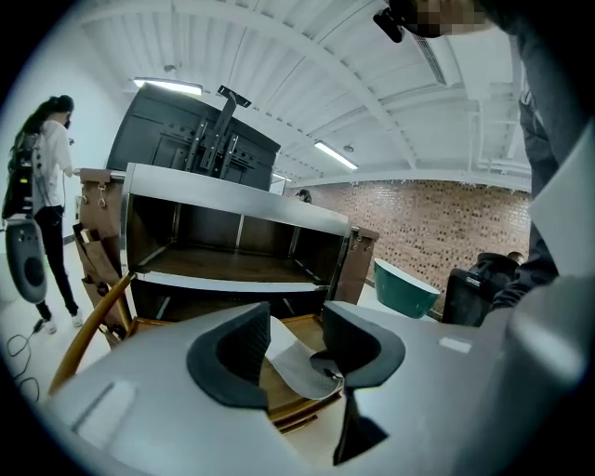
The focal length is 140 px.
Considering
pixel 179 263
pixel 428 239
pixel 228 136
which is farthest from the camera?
pixel 428 239

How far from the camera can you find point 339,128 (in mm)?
2317

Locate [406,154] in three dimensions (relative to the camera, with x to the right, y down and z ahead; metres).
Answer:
(2.141, -1.594, 2.112)

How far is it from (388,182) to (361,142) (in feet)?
3.836

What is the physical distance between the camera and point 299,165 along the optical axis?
4.493 metres

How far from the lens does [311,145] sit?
316.5 cm

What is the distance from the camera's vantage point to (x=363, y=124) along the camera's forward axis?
1990mm

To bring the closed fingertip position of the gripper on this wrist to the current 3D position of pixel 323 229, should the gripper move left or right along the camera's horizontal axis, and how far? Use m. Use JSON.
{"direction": "right", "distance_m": 0.084}

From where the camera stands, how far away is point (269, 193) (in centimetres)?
37.5

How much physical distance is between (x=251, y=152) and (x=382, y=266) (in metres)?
2.603

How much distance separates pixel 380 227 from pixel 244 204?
3372 millimetres

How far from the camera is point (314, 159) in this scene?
396.1cm

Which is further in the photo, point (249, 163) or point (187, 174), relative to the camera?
point (249, 163)

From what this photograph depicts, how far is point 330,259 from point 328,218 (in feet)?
0.694

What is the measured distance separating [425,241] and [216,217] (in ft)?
10.718

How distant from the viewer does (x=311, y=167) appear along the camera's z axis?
15.067 ft

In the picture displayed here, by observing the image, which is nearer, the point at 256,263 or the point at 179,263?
the point at 179,263

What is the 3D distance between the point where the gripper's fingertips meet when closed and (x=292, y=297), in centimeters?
83.4

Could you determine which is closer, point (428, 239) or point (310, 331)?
point (310, 331)

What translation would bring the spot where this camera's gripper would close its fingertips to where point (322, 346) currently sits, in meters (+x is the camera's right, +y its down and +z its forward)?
(0.076, 0.324, 0.292)

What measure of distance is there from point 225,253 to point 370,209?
11.526ft

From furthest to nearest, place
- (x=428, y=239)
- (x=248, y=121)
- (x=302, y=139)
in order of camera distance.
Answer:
1. (x=302, y=139)
2. (x=248, y=121)
3. (x=428, y=239)

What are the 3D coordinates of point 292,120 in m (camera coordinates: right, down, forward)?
(-0.103, -2.352, 2.378)

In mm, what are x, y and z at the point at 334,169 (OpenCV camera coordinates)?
(1228, -2220, 4361)

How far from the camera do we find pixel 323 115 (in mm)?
2085

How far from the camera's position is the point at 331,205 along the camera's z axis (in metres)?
4.434

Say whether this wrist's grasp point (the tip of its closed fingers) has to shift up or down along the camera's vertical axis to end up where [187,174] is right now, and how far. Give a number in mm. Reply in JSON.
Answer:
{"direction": "up", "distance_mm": 204}
